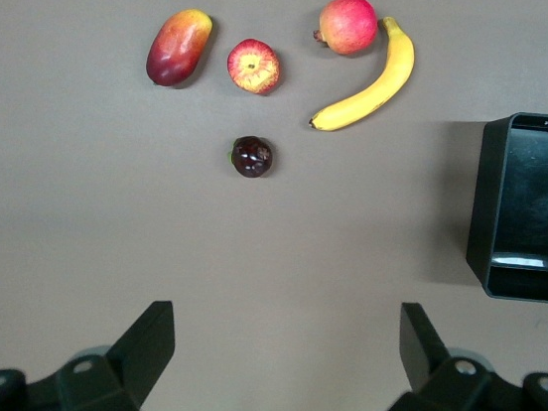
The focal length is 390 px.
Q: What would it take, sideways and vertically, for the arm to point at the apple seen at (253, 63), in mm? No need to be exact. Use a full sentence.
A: In the plane perpendicular to the gripper's axis, the tool must move to align with the apple seen at (253, 63) by 67 millimetres left and 184 millimetres up.
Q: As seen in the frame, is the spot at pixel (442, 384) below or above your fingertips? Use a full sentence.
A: In the frame, the spot at pixel (442, 384) is below the fingertips.
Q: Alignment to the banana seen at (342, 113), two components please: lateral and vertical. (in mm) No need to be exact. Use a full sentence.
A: To face the banana seen at (342, 113) head-on, the hand should translate 54 millimetres right and 118 millimetres up.
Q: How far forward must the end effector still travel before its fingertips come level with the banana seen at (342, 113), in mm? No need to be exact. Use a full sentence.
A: The forward distance from the fingertips along the tool axis to the banana seen at (342, 113) is 396 millimetres.
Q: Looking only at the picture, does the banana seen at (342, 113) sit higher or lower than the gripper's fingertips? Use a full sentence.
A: In the picture, the banana seen at (342, 113) appears higher than the gripper's fingertips.
